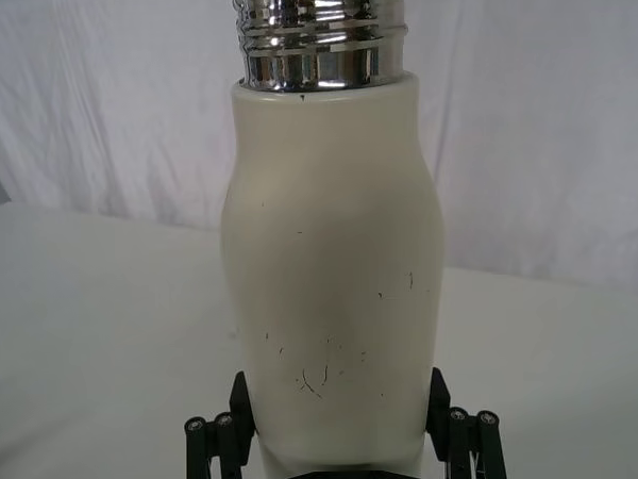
From where the camera stands, is the surface at 587,100 or the surface at 281,419 closer?
(a) the surface at 281,419
(b) the surface at 587,100

(a) the surface at 281,419

From this vantage point, how far off is the surface at 171,409?
(a) 0.119 metres
(b) 0.469 metres
(c) 0.188 metres
(d) 0.297 metres

(d) 0.297 metres

What is the Euclidean distance between the surface at 365,423 and the surface at 521,119?
(a) 0.608 metres
(b) 0.204 metres
(c) 0.353 metres
(d) 0.118 metres

(c) 0.353 metres

Estimate how far from the lens the surface at 366,255 is.
(a) 0.048 metres
(b) 0.107 metres
(c) 0.071 metres
(d) 0.032 metres

(b) 0.107 metres

What distance separates the surface at 511,12 from the surface at 587,100?
(a) 0.148 metres
(b) 0.068 metres
(c) 0.219 metres
(d) 0.100 metres

(d) 0.100 metres

Report the depth value at the surface at 511,12.
(a) 0.354 metres
(b) 0.744 metres

(a) 0.354 metres

Give me the range from the camera to the surface at 521,119.
(a) 0.649 metres
(b) 0.388 metres

(b) 0.388 metres

